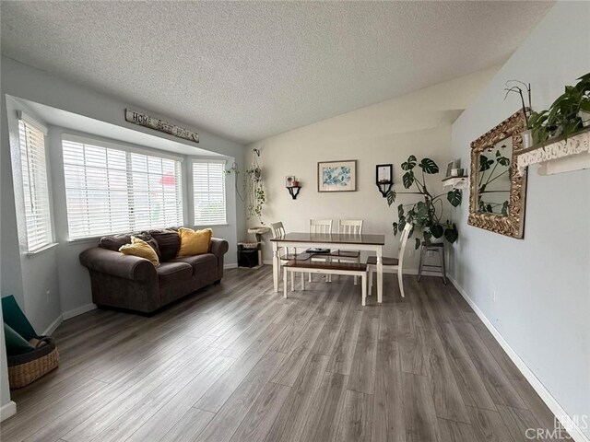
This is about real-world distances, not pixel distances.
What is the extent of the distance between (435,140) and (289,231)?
3.00 metres

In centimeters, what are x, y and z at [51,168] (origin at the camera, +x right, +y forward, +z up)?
(-273, 299, 58)

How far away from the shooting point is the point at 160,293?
309 centimetres

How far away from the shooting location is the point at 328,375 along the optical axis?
1.97m

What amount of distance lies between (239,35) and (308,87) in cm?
141

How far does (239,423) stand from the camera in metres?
1.55

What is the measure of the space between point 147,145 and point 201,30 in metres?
2.47

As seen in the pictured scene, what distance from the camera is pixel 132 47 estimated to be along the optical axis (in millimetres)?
2223

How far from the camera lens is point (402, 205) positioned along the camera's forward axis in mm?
4535

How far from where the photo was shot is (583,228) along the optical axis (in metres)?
1.40

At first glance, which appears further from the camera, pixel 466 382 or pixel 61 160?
pixel 61 160

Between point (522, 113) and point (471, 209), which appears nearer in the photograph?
point (522, 113)

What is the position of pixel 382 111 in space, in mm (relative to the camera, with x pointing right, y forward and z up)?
(1496, 4586, 1876)

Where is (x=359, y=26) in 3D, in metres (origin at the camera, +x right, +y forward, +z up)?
(0.60, 2.46, 1.80)

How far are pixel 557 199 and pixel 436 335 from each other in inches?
60.3

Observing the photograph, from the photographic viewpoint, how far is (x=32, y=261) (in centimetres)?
248

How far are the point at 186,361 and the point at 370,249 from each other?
2.32 m

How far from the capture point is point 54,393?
1819 mm

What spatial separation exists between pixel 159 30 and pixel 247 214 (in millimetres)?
3793

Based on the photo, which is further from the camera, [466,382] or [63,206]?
[63,206]

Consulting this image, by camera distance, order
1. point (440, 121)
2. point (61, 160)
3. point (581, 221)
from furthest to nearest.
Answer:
point (440, 121) > point (61, 160) > point (581, 221)

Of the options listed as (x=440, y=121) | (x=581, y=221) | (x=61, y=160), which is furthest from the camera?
(x=440, y=121)

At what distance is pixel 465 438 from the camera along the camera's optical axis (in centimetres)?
142
